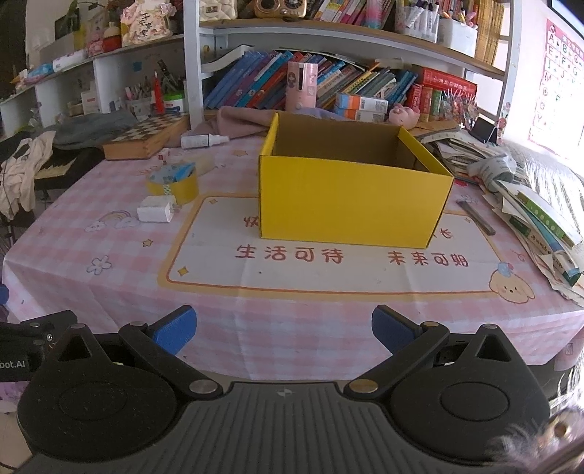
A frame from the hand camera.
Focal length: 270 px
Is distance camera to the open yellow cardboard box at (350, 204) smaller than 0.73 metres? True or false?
True
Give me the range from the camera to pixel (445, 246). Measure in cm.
37.5 centimetres from the camera.
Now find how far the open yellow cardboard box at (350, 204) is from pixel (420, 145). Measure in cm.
roughly 17.9 centimetres
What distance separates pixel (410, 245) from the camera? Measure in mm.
Maybe 365 millimetres.
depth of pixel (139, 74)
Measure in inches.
Depth: 34.8 inches.
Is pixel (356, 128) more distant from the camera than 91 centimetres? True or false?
False
